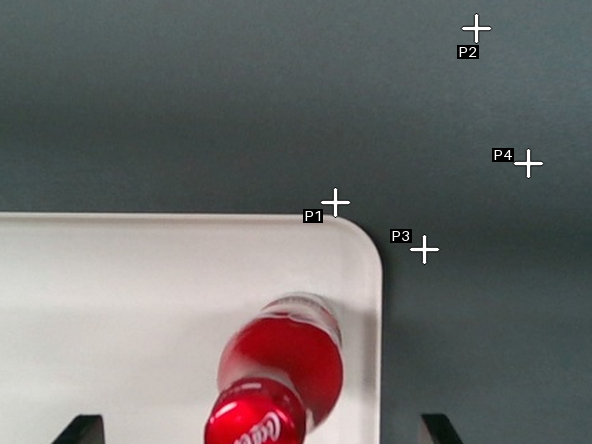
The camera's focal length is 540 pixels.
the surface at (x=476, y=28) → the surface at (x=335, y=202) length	14.0 cm
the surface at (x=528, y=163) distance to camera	33.0 cm
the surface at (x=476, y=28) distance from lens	33.6 cm
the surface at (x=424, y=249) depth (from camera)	32.9 cm
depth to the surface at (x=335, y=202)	33.3 cm
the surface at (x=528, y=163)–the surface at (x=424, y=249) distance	8.4 cm
